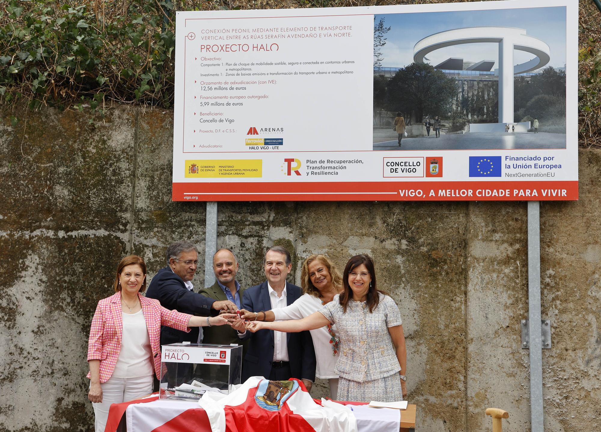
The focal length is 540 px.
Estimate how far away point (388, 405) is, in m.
3.143
